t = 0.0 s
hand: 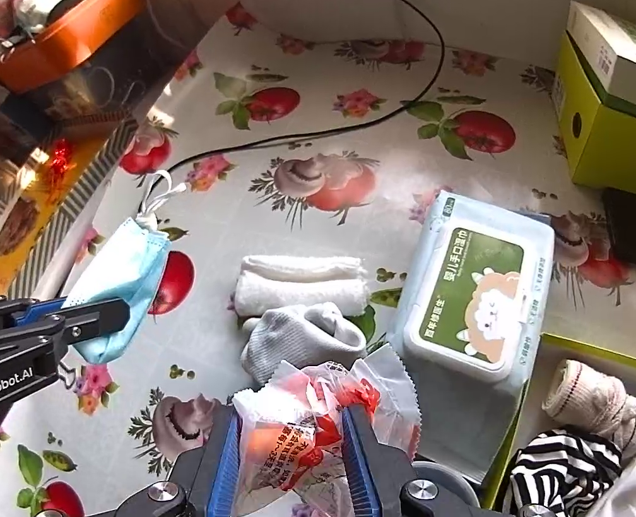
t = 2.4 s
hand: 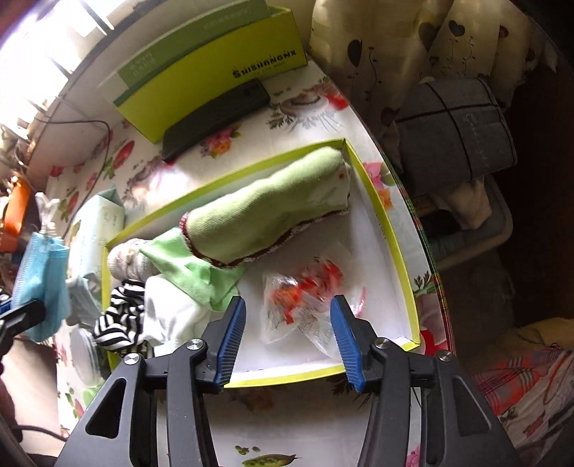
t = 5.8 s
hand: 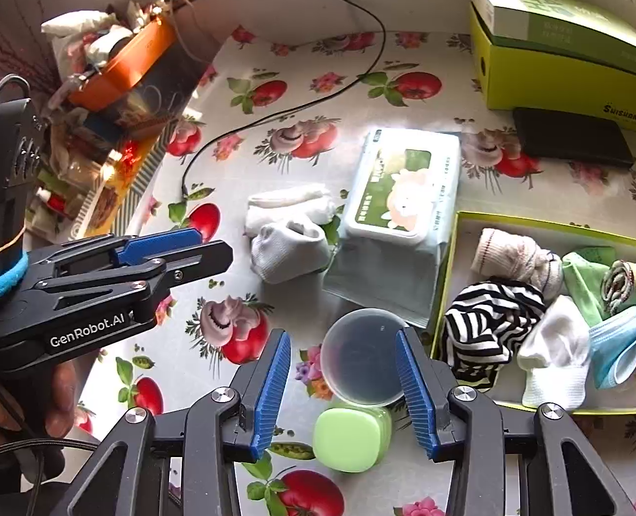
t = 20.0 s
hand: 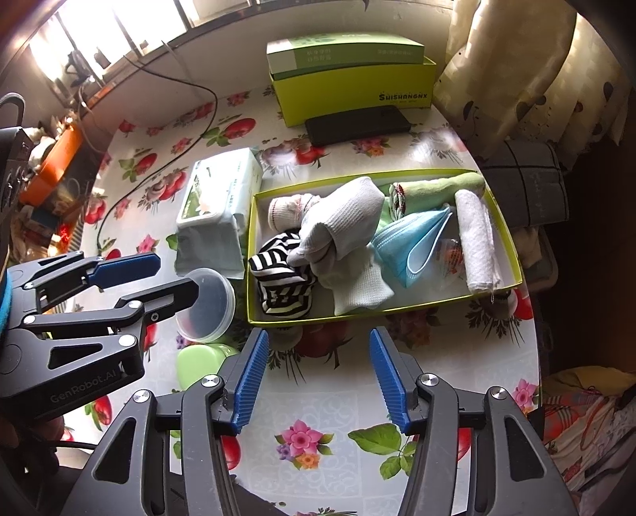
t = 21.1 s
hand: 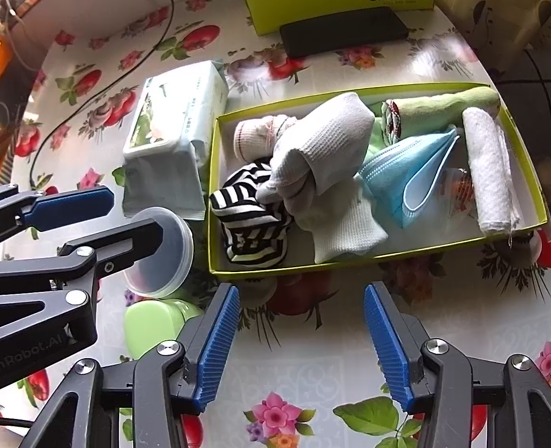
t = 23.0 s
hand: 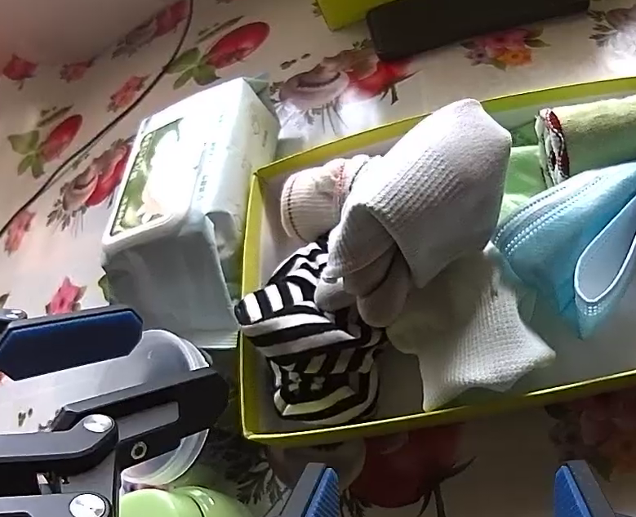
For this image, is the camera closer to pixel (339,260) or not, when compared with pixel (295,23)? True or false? True
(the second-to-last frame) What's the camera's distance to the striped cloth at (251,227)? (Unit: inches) 8.4
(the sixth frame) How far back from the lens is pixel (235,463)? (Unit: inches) 9.6
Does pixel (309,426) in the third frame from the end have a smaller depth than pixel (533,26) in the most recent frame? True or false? True
